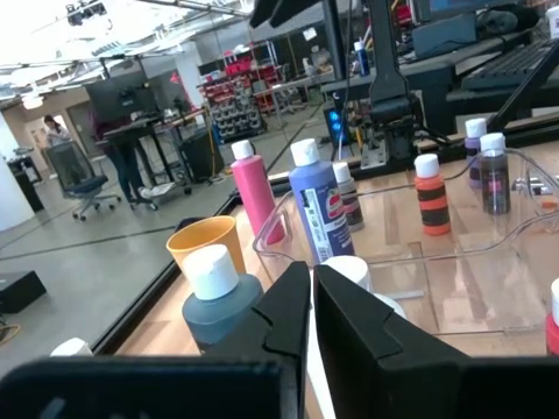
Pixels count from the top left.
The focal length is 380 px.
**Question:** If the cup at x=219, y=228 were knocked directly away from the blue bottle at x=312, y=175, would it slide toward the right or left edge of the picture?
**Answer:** Left.

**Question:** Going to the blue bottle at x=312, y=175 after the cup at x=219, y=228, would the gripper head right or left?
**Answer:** Right.

